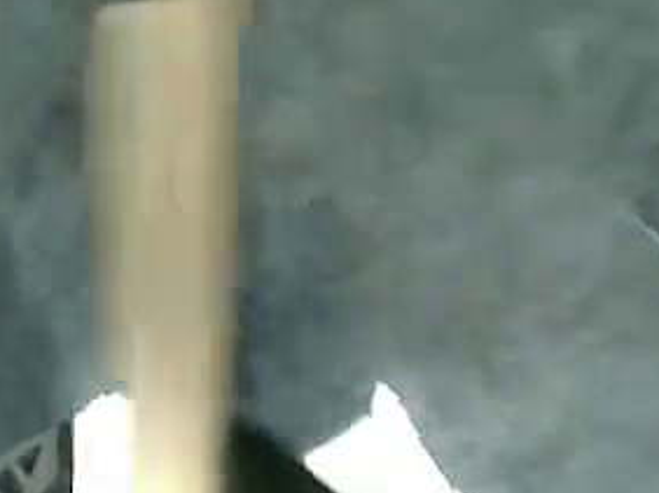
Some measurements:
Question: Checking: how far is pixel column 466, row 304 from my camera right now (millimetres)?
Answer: Maybe 99 millimetres.

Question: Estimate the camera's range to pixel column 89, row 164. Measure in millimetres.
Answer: Depth: 89 millimetres.

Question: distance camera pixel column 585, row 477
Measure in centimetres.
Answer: Approximately 10.7 centimetres.

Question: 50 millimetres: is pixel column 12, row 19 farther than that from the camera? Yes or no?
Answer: yes

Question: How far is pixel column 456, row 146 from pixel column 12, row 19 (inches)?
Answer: Close to 1.5 inches.

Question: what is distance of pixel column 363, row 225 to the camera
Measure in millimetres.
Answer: It's roughly 94 millimetres from the lens.

